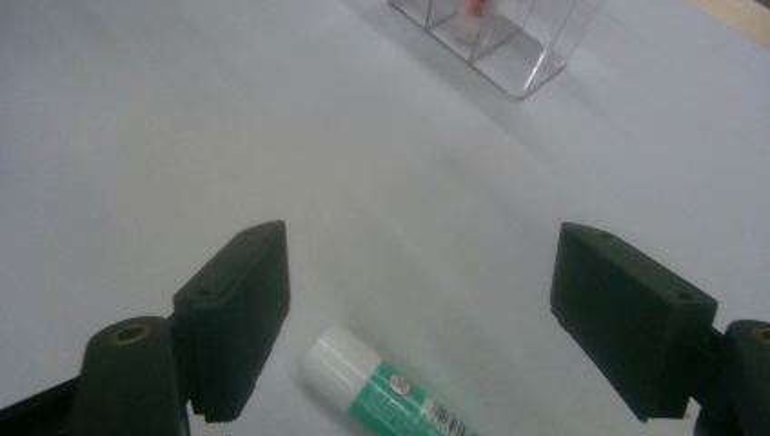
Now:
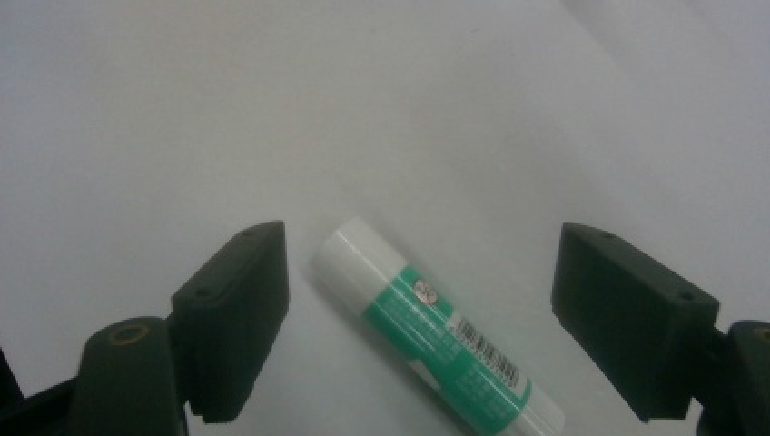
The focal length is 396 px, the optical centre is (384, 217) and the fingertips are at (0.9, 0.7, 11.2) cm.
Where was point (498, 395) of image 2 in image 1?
out of view
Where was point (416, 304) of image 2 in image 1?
[393, 396]
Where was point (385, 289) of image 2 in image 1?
[365, 386]
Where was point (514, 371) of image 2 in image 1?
out of view
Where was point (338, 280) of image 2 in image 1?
[324, 382]
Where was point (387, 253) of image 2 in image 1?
[365, 353]
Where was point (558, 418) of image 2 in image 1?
out of view
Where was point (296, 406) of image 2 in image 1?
out of view
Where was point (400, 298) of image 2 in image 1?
[378, 393]
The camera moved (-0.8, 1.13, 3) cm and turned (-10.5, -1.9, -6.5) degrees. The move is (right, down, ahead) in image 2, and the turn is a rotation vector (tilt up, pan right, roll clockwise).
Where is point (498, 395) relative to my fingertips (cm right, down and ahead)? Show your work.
Same point in image 1: out of view, so can't triangulate
Depth ~ 12.1 cm
Right of the camera = (x - centre x) * depth / focal length = (498 - 384) * 12.1 / 396 = 3.5 cm
Down from the camera = (y - centre y) * depth / focal length = (395 - 217) * 12.1 / 396 = 5.4 cm
From the fingertips = (right, down, depth) - fingertips = (3.5, 5.4, 12.1) - (0.9, 0.7, 11.2) = (2.6, 4.7, 0.9) cm
Between the fingers? no
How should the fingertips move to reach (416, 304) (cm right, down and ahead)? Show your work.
Same point in image 1: (393, 396)
Lens distortion: small
Without the rotation = (393, 396) rotated by (10.5, 1.9, 6.5) degrees = (390, 315)
Disparity in x = 390 - 416 = -26 px
Pixels from centre = 390 - 384 = 6 px
Depth = (focal length * move right - pixels from centre * move ahead) / disparity = (396 * (-0.8) - 6 * 3) / (-26) = (-316.8 - 18) / (-26) = -334.8 / (-26) = 12.9 cm
Right of the camera = (x - centre x) * depth / focal length = (416 - 384) * 12.9 / 396 = 1.0 cm
Down from the camera = (y - centre y) * depth / focal length = (304 - 217) * 12.9 / 396 = 2.8 cm
From the fingertips = (right, down, depth) - fingertips = (1.0, 2.8, 12.9) - (0.9, 0.7, 11.2) = (0.1, 2.1, 1.7) cm
Between the fingers? no
